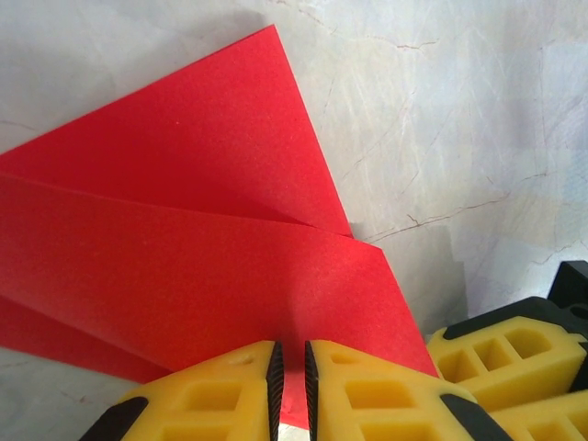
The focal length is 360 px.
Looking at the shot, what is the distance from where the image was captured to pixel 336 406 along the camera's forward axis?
2.34 inches

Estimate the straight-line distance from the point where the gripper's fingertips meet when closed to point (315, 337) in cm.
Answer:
0.8

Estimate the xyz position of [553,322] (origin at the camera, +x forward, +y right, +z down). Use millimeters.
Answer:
(115, 85, 33)

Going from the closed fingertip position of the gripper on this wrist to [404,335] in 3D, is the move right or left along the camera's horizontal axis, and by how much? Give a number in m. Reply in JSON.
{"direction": "right", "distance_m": 0.034}

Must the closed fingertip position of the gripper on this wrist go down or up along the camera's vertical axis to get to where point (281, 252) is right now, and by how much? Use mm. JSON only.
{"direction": "up", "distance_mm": 28}

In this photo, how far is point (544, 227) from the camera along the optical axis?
183mm

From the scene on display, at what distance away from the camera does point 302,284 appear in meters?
0.087

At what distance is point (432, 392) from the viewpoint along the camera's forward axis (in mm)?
63

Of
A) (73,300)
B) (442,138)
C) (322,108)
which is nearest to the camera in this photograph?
(73,300)

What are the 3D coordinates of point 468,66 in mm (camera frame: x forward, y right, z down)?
(115, 58, -50)

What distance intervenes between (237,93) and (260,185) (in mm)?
19

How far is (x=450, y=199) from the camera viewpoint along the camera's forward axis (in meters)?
0.126

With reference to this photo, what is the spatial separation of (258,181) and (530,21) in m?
0.129

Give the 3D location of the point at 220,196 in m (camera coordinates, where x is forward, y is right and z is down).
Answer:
(0.072, -0.013, -0.005)

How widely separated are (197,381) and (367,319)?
5.1cm

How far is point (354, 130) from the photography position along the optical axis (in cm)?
9.3

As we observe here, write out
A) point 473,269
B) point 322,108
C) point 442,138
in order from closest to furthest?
point 322,108
point 442,138
point 473,269

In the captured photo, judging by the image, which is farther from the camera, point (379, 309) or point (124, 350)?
point (379, 309)

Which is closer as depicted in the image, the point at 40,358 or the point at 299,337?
the point at 40,358

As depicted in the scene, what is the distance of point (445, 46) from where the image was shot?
0.350 ft

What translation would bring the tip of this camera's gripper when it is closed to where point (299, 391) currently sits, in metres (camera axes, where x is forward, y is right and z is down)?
(0.003, 0.002, 0.010)

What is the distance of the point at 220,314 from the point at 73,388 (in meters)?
0.030

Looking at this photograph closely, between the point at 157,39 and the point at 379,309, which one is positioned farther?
the point at 379,309

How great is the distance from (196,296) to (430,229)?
0.084m

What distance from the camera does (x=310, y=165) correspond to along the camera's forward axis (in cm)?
8.2

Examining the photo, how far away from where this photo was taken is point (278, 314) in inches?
3.38
